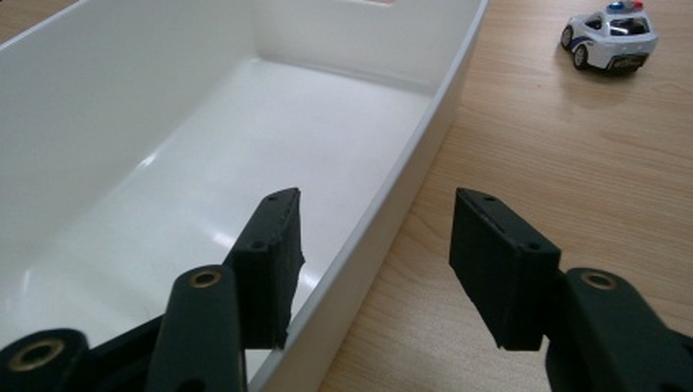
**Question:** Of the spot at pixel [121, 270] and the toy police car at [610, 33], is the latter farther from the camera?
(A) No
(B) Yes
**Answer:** B

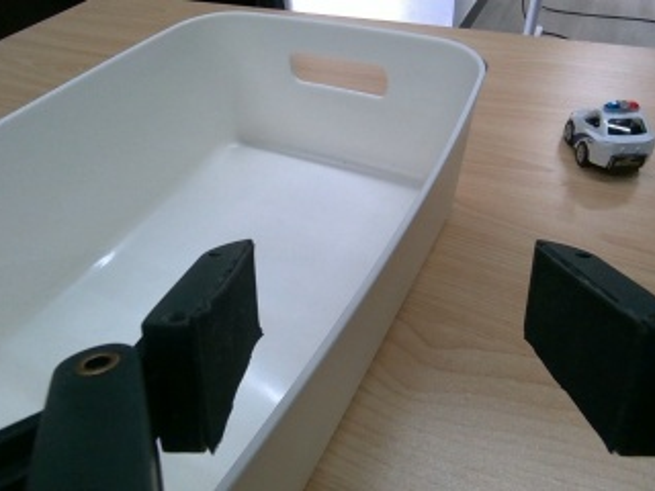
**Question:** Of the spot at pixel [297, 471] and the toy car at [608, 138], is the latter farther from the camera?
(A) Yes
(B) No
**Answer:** A

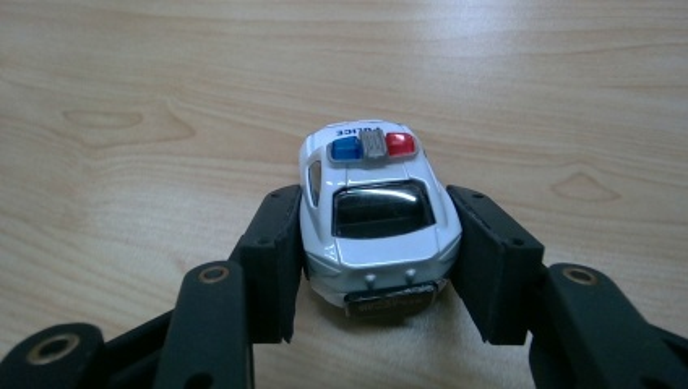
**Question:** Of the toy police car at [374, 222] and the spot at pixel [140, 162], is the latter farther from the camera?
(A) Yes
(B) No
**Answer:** A

